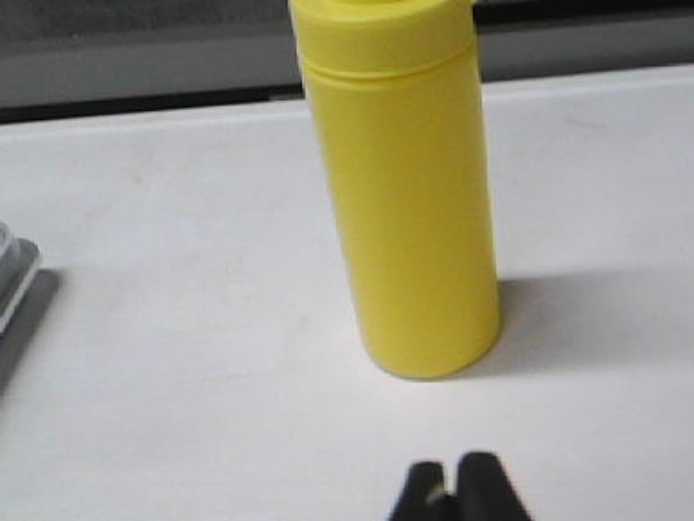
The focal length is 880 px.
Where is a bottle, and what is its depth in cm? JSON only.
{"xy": [383, 24], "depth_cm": 28.5}
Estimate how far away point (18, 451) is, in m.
0.38
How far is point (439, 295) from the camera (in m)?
0.36
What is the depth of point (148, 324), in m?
0.43
